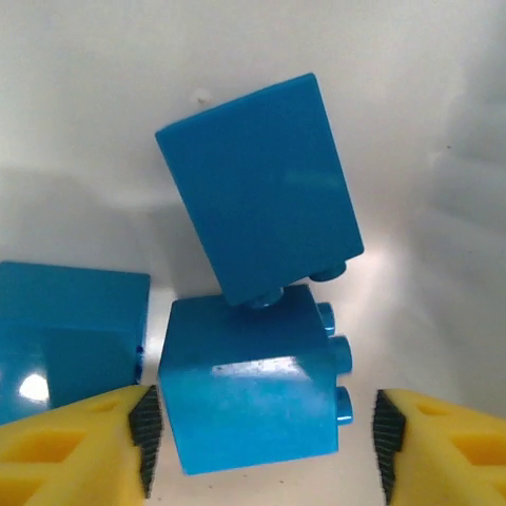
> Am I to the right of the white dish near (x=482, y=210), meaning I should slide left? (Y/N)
N.
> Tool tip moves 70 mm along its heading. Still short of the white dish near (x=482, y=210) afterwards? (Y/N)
N.
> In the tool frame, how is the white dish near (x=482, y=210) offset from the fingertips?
55 mm right; 36 mm up; 31 mm forward.
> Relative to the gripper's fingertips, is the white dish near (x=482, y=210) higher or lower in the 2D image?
Higher.
